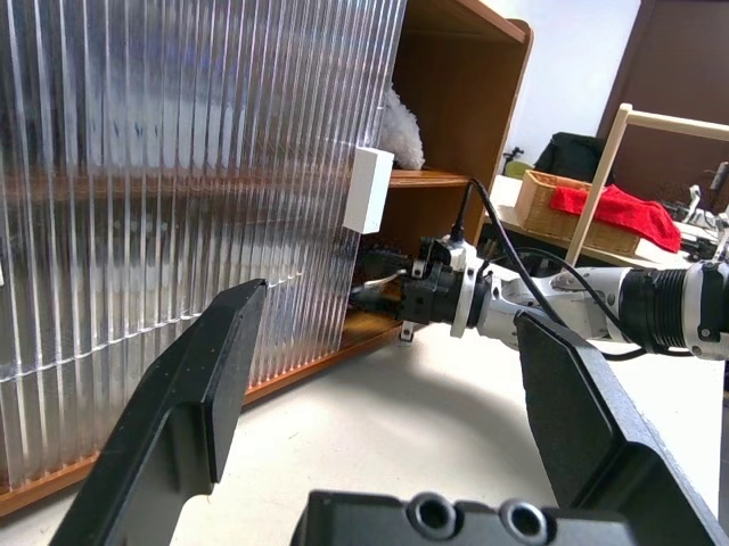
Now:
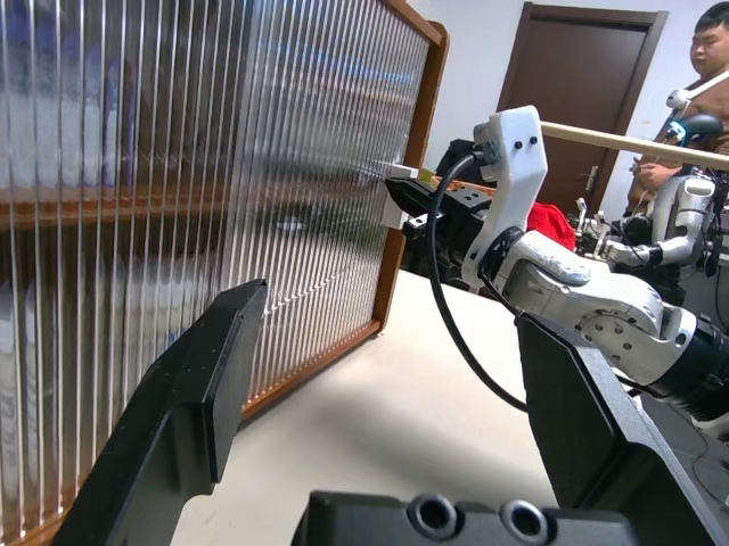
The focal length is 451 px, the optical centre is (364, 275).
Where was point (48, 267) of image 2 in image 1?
[191, 220]
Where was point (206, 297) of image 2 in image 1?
[299, 257]
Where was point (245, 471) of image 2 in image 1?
[322, 408]
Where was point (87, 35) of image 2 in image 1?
[227, 53]
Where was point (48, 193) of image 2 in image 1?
[195, 166]
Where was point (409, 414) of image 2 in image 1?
[471, 384]
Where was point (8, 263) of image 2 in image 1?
[167, 214]
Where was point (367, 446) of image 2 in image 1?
[428, 404]
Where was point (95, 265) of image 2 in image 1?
[221, 222]
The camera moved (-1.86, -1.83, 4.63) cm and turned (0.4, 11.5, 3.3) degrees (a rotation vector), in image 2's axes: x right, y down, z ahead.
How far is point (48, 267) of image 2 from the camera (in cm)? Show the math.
Same point in image 1: (191, 220)
Lens distortion: small
With the camera's turn undone = (191, 220) rotated by (-0.4, -11.5, -3.3) degrees = (74, 231)
Disparity in y = 231 − 267 = -36 px
Pixels from centre = 231 − 275 = -44 px
Depth = (focal length × move down − pixels from centre × move ahead) / disparity = (451 × (-1.83) − (-44) × 4.63) / (-36) = (-825.33 − (-203.72)) / (-36) = -621.61 / (-36) = 17.3 cm
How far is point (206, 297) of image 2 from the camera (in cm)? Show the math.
Same point in image 1: (299, 257)
Lens distortion: small
With the camera's turn undone = (299, 257) rotated by (-0.4, -11.5, -3.3) degrees = (202, 266)
Disparity in y = 266 − 297 = -31 px
Pixels from centre = 266 − 275 = -9 px
Depth = (focal length × move down − pixels from centre × move ahead) / disparity = (451 × (-1.83) − (-9) × 4.63) / (-31) = (-825.33 − (-41.67)) / (-31) = -783.66 / (-31) = 25.3 cm
